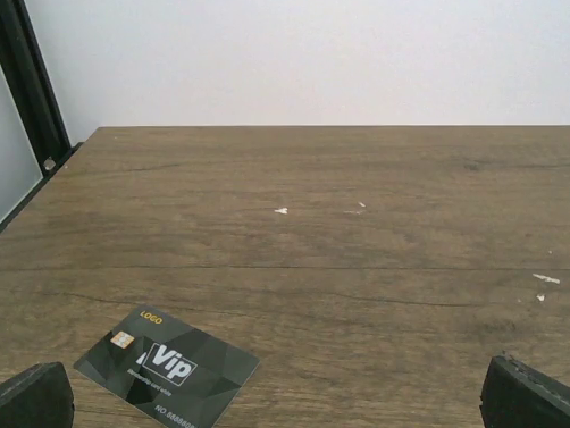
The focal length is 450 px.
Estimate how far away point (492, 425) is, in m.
0.090
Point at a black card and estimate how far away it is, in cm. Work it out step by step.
Position in the image: (179, 374)
Edges: (138, 409), (190, 326)
Span in pixels = √((190 − 138)² + (409 − 326)²) = 98 px
Physical span ≈ 5.3 cm
Distance from the camera = focal length × physical span / span in pixels = 450 × 5.3 / 98 = 24.3 cm
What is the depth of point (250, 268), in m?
0.295
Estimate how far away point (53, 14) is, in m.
0.429
